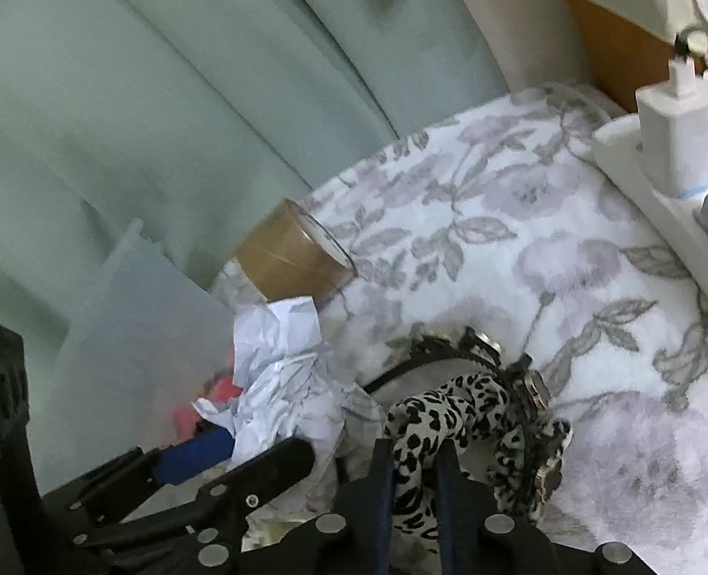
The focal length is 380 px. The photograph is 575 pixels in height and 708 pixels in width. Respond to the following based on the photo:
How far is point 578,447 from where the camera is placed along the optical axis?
0.13 metres

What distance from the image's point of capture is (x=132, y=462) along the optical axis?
0.15 metres

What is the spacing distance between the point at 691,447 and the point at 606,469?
0.04 metres

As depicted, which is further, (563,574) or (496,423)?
(496,423)

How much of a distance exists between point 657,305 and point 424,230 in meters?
0.18

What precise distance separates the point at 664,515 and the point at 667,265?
122mm

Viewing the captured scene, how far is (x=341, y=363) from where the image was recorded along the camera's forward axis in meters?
0.26

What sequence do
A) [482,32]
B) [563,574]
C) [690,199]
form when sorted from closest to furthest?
[563,574], [690,199], [482,32]

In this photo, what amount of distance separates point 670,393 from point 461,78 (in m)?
0.34

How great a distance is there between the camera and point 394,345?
237 millimetres

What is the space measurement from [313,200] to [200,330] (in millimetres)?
191

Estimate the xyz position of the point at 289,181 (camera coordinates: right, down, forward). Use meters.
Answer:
(-0.077, -0.126, 0.438)

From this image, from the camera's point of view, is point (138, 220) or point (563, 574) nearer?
point (563, 574)

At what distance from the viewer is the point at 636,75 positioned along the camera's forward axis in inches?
7.12

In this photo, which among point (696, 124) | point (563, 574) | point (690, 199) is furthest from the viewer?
point (690, 199)

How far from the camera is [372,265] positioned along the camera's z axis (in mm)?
303

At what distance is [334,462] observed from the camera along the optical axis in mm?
151

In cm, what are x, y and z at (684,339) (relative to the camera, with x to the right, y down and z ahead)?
(14.4, 1.7, 12.1)

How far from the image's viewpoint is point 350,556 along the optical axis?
6.6 cm

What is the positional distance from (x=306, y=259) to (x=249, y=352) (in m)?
0.10

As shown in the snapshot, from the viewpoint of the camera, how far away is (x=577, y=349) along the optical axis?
0.16 metres

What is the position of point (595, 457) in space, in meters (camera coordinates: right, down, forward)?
(0.098, 0.067, 0.123)
